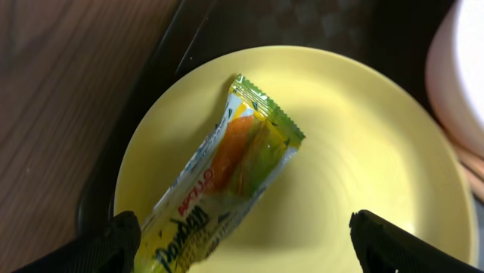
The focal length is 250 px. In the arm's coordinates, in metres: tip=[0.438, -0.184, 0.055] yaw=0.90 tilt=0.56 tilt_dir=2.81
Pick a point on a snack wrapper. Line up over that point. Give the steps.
Snack wrapper: pixel (244, 152)
Where the gripper would land: (259, 200)
Offset right in the picture ≈ -0.008 m
Offset up in the picture ≈ 0.028 m
Picture right, in the arm's axes = (cos(yaw), sin(yaw)) = (cos(0.90), sin(0.90)) = (0.622, 0.783)
Picture up, in the arm's axes = (-sin(yaw), cos(yaw)) = (-0.783, 0.622)
Move = offset right · picture right + offset up · picture up = -0.008 · (0.622, 0.783) + 0.028 · (-0.783, 0.622) = (-0.027, 0.011) m
Goal = tip + move = (0.438, -0.184) + (-0.027, 0.011) = (0.411, -0.173) m
Distance to move = √((-0.027)² + 0.011²) = 0.029 m
Lined up already (within 0.02 m)? 0.029 ≥ 0.02, so no
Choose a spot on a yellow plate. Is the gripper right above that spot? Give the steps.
Yellow plate: pixel (373, 163)
Where the gripper would land: (259, 200)
Offset right in the picture ≈ 0.064 m
Offset up in the picture ≈ 0.023 m
Picture right, in the arm's axes = (cos(yaw), sin(yaw)) = (cos(0.90), sin(0.90)) = (0.622, 0.783)
Picture up, in the arm's axes = (-sin(yaw), cos(yaw)) = (-0.783, 0.622)
Move = offset right · picture right + offset up · picture up = 0.064 · (0.622, 0.783) + 0.023 · (-0.783, 0.622) = (0.022, 0.064) m
Goal = tip + move = (0.438, -0.184) + (0.022, 0.064) = (0.460, -0.120) m
Distance to move = √(0.022² + 0.064²) = 0.068 m
Lined up (within 0.02 m)? 0.068 ≥ 0.02, so no
